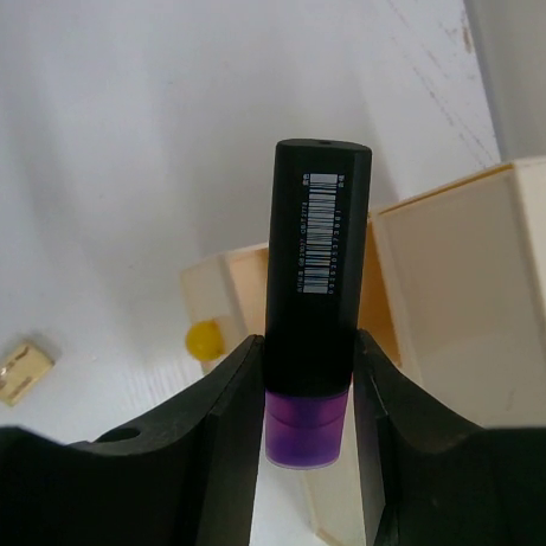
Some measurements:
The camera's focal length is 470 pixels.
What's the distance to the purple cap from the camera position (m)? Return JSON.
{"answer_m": 0.139}
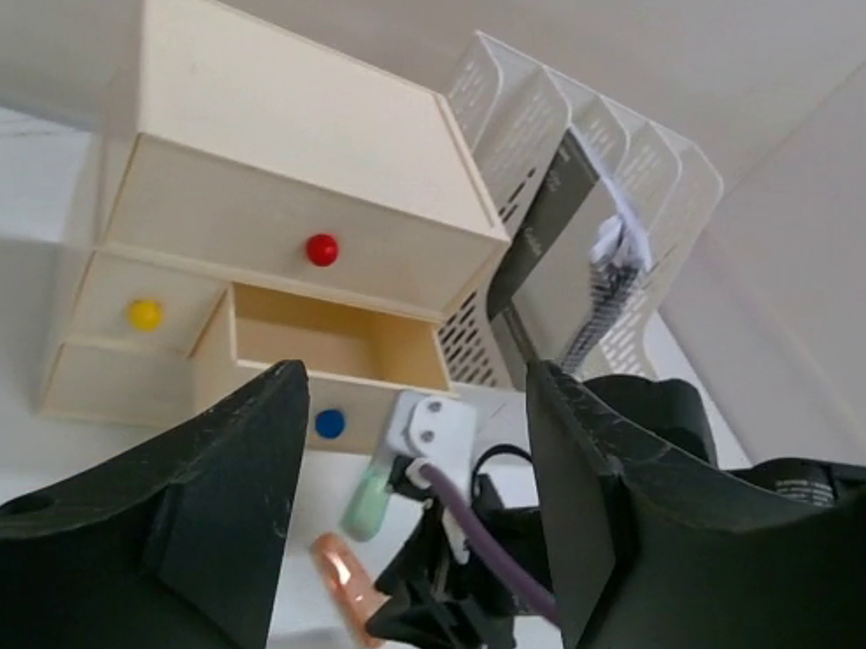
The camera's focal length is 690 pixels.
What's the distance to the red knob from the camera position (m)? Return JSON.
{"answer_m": 0.393}
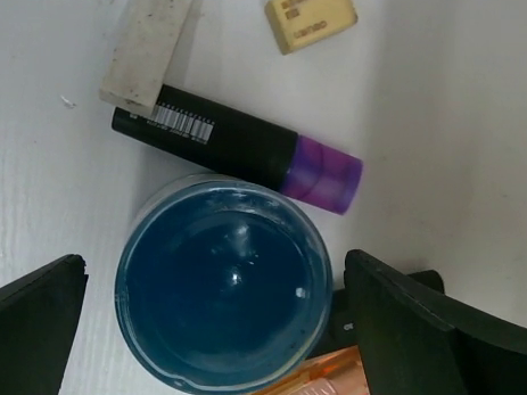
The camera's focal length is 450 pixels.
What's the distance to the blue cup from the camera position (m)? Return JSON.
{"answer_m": 0.130}
